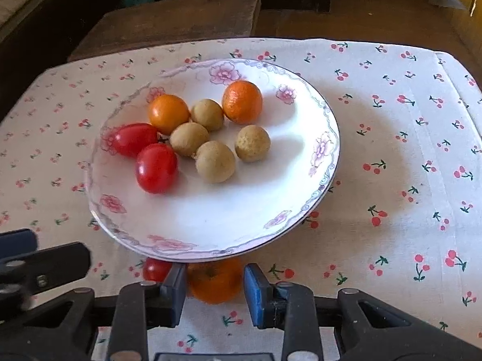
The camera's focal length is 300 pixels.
Toward the tomato at (155, 168), the small orange at (167, 111) must move in the image in this vertical direction: down.
Sliding the white flowered plate at (196, 222) over to the small orange at (167, 111) would move it in the image in this vertical direction: up.
For it to be horizontally centred in the picture, the small orange at (167, 111) would have to travel to the right.
